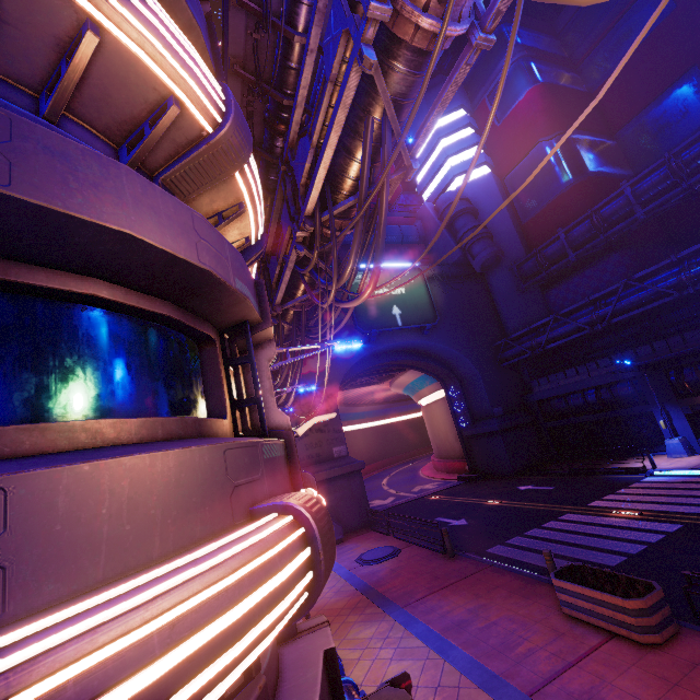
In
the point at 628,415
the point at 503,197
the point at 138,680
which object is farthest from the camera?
the point at 503,197

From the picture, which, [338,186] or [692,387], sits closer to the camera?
[338,186]

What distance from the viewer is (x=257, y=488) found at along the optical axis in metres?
3.17

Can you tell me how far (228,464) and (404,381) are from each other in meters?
37.5

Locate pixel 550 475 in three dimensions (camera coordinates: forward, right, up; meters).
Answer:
(24.80, 14.22, -8.87)

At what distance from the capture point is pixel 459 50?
60.8 meters

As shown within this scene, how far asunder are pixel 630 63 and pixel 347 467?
1638 inches

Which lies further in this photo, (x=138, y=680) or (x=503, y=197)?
(x=503, y=197)

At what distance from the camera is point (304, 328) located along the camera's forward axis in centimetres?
1446

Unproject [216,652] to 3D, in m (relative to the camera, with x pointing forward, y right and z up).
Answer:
(1.73, -0.66, -1.49)

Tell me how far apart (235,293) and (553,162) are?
35.7m

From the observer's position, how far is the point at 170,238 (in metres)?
3.09

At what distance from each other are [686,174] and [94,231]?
29838 mm

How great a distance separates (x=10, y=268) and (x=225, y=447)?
6.56 ft

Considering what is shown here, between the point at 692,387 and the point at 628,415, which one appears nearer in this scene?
the point at 692,387

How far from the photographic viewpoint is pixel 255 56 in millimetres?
8953

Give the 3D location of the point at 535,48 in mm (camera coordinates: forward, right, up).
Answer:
(33094, 17529, 28492)

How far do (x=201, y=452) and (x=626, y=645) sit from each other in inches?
376

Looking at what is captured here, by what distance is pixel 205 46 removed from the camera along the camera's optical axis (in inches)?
224

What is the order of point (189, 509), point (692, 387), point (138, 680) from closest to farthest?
point (138, 680) < point (189, 509) < point (692, 387)

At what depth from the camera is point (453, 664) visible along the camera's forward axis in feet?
25.4

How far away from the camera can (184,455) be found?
8.26ft

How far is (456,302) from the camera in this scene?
1252 inches
